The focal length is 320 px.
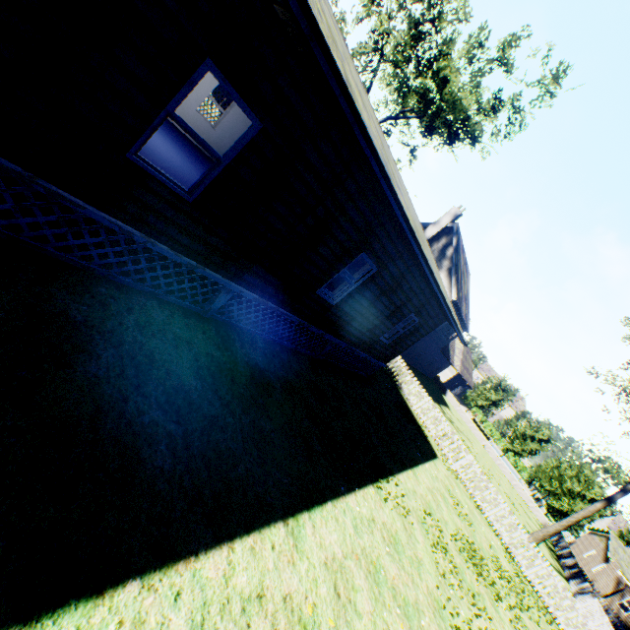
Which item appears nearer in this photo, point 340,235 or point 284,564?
point 284,564

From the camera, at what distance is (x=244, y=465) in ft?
16.6

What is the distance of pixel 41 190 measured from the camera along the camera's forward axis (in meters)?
3.89

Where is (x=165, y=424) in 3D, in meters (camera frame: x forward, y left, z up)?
(4.37, 2.07, -1.52)

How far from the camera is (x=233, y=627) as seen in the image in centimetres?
339

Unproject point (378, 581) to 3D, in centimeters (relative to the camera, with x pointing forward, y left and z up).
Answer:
(584, -118, -494)

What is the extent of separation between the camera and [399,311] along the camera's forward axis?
11.3 meters

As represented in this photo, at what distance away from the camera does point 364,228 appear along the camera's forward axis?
283 inches

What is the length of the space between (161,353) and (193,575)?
10.1 feet

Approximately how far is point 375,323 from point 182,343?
703cm

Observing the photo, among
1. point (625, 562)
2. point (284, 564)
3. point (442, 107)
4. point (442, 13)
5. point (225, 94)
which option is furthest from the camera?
point (625, 562)

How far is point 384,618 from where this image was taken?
5.32 m

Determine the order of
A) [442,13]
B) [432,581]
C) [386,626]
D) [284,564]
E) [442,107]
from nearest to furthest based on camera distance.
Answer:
[284,564] < [386,626] < [432,581] < [442,13] < [442,107]

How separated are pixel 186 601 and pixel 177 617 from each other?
0.15 metres

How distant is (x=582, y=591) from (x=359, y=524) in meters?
26.8

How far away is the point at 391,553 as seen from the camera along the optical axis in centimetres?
680

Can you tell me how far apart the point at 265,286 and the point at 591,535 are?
6342 centimetres

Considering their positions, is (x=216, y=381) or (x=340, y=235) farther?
(x=340, y=235)

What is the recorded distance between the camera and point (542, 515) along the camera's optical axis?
35469mm

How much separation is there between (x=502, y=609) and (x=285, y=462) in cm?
976

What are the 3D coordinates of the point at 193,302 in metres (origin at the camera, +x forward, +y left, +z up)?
(7.04, 2.72, 0.27)

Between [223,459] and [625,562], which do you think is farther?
[625,562]

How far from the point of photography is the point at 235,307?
7375 mm
